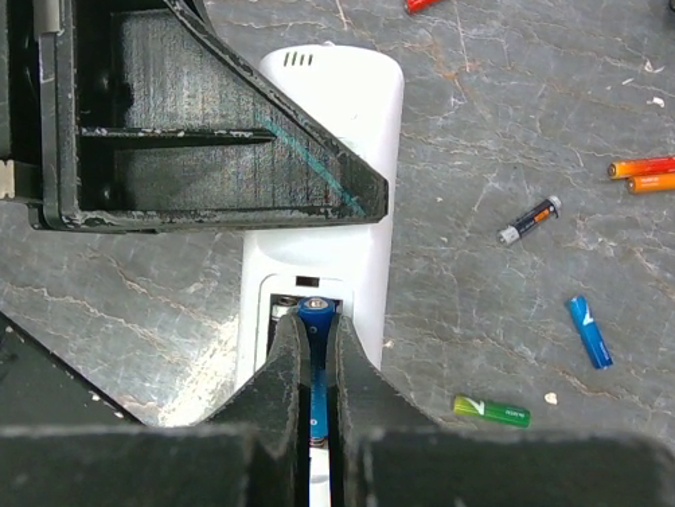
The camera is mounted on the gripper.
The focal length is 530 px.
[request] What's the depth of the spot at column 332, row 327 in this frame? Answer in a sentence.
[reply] From the look of it, the spot at column 332, row 327 is 136 millimeters from the camera.
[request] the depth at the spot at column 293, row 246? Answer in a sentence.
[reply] Seen from the camera, the spot at column 293, row 246 lies at a depth of 151 millimeters.
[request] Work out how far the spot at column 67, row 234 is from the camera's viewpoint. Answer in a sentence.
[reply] From where the picture was taken, the spot at column 67, row 234 is about 345 millimeters away.
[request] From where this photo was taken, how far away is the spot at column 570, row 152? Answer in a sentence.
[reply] Relative to the camera, the spot at column 570, row 152 sits at a depth of 337 millimeters.
